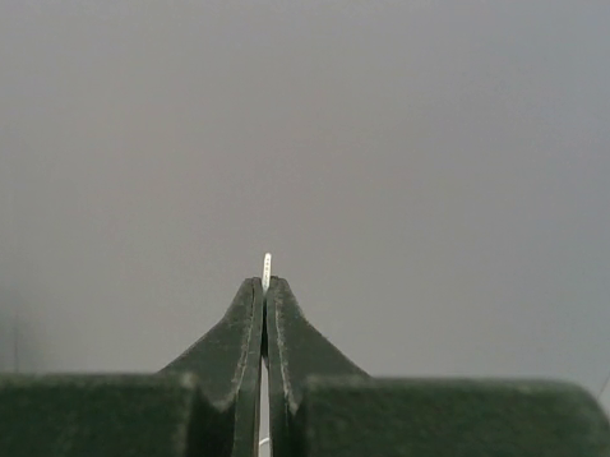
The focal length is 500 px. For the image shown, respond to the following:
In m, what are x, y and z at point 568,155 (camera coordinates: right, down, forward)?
(0.282, -0.079, 0.555)

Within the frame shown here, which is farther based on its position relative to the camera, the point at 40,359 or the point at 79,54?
the point at 40,359

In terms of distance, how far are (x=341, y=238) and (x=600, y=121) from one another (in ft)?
0.978

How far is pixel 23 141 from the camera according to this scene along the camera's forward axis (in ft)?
1.817

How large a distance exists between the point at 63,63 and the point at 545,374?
70.2 centimetres

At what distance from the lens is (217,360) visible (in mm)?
84

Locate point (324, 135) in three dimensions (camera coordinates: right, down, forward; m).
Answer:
(0.021, -0.102, 0.553)

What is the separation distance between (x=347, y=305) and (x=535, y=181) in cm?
25.9

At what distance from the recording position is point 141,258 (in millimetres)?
614

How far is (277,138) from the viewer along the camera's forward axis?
555 mm

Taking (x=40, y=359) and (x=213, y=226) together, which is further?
(x=40, y=359)

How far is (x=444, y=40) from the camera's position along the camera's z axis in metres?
0.509

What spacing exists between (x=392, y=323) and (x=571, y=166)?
0.273 metres

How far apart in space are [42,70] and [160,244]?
0.235 meters

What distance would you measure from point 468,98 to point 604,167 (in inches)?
6.66

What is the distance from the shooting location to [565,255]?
60.5cm

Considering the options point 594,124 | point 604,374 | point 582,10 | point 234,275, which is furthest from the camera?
point 604,374

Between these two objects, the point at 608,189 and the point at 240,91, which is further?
the point at 608,189

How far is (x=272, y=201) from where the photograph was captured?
0.584 meters

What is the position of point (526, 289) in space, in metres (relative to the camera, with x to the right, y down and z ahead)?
(0.268, 0.073, 0.626)

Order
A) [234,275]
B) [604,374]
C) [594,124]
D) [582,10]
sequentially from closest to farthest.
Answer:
[582,10] → [594,124] → [234,275] → [604,374]

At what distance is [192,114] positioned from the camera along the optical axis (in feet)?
1.783

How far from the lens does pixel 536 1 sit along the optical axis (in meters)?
0.492
